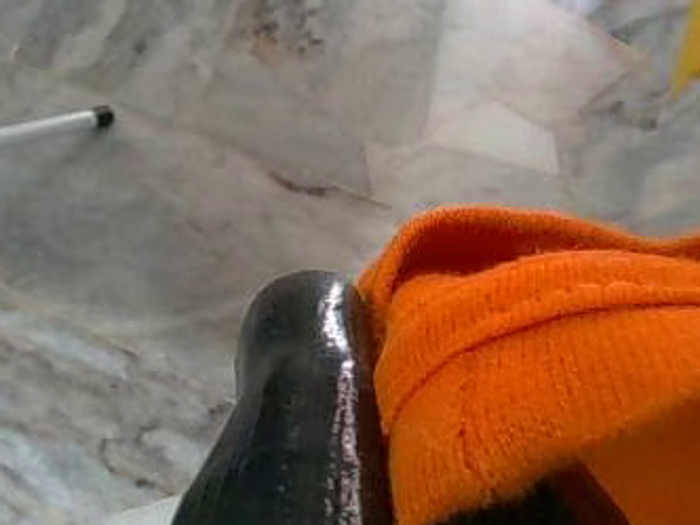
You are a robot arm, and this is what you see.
Between the surface at column 123, row 488 and the orange hem at column 585, row 378, the one that comes first in depth is the orange hem at column 585, row 378.
The surface at column 378, row 135 lies at roughly 106.7 cm from the camera.
Seen from the camera, the surface at column 386, row 296 lies at a depth of 8.5 cm.
